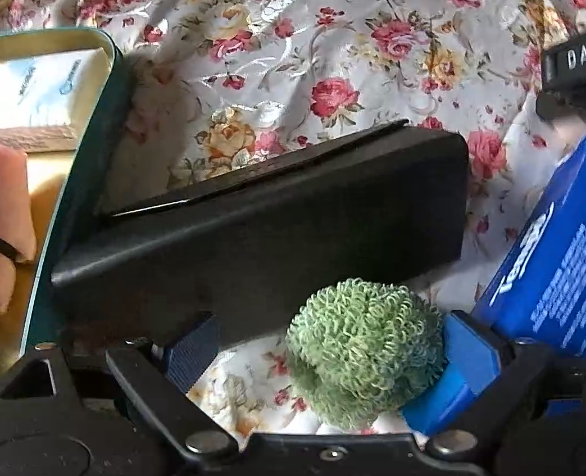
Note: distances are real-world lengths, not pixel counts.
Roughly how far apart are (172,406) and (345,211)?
0.098 m

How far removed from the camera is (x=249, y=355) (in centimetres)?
18.1

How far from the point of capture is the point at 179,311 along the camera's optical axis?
0.158m

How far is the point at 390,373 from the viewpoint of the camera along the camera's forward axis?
131mm

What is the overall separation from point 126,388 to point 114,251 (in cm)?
7.2

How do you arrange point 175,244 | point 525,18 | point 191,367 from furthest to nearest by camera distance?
point 525,18 → point 175,244 → point 191,367

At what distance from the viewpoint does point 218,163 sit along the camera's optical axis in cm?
20.5

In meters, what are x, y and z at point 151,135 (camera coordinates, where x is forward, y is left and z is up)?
(0.208, 0.075, 0.053)

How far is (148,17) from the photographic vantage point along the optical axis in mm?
219

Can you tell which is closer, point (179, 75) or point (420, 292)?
point (420, 292)

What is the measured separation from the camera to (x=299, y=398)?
177 mm

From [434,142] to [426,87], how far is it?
0.262ft

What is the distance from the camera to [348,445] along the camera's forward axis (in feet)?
0.205

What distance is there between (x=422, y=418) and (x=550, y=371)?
0.068 m

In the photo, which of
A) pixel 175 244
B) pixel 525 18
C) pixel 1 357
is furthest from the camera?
pixel 525 18

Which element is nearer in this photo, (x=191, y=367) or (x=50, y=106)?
(x=191, y=367)

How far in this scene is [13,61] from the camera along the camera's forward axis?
19.6 cm

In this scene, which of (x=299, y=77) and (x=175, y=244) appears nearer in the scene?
(x=175, y=244)

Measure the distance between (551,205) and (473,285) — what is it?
53 mm

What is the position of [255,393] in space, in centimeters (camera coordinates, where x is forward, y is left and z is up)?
(17.6, 1.7, -6.9)

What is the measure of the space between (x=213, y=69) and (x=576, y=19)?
0.240m

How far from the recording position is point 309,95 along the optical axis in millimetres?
211

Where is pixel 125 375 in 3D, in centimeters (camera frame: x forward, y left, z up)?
(8.3, 3.7, -3.0)
